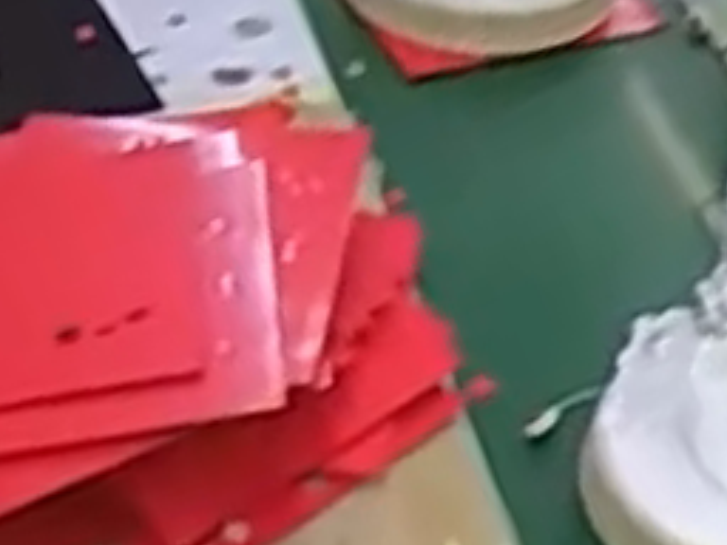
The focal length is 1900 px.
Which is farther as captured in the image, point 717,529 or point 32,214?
point 32,214

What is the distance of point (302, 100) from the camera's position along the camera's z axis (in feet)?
4.511

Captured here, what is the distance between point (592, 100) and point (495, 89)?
0.248 feet

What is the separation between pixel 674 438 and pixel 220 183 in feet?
0.972

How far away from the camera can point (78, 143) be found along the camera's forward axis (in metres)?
1.192

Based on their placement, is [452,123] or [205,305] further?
[452,123]

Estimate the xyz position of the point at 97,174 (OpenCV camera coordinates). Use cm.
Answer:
(-16.1, -5.9, 114.6)

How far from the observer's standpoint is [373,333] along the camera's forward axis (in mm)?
1104

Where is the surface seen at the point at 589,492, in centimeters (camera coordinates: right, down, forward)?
(12.4, 12.1, 104.7)

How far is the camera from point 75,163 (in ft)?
3.837

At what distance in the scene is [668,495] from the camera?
102.8 cm

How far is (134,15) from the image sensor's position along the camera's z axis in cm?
147.7

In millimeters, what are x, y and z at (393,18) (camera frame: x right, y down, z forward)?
(23, -195, 1450)

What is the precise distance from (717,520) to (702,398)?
0.077m

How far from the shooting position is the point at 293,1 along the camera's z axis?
1495mm

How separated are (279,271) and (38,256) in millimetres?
140

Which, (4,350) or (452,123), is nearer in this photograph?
(4,350)

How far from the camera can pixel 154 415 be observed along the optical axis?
3.186ft

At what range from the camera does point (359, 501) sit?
41.32 inches

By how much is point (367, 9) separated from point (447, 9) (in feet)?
0.220

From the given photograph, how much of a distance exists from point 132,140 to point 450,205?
0.340 m

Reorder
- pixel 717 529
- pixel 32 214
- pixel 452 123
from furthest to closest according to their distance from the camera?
1. pixel 452 123
2. pixel 32 214
3. pixel 717 529

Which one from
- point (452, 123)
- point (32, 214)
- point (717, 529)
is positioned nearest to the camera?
point (717, 529)
